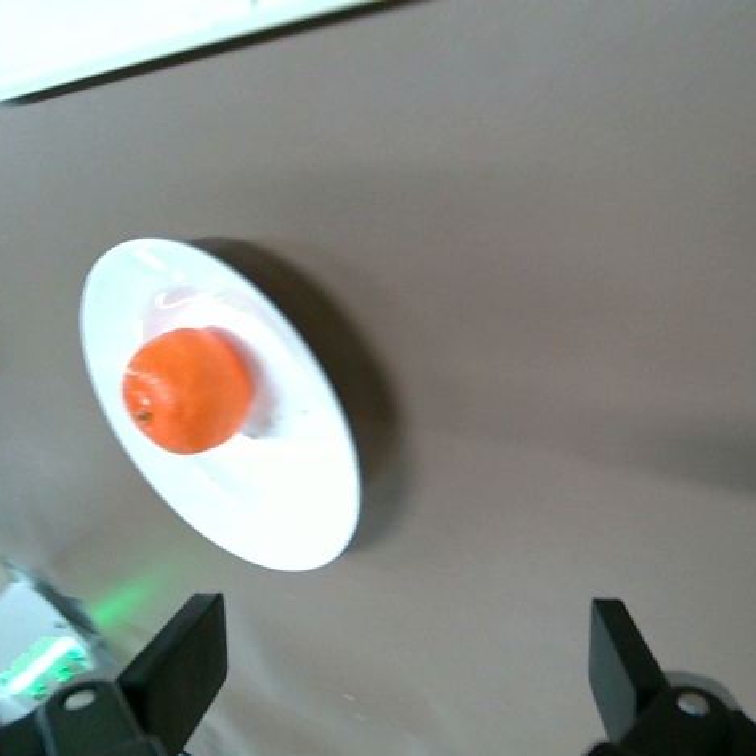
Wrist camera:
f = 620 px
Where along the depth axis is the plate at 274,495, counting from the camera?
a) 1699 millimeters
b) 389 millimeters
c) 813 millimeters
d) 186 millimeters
b

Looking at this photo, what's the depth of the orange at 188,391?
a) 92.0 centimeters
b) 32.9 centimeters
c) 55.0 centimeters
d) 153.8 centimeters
b

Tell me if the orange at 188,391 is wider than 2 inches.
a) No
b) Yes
b

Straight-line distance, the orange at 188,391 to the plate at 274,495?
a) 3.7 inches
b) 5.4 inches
a

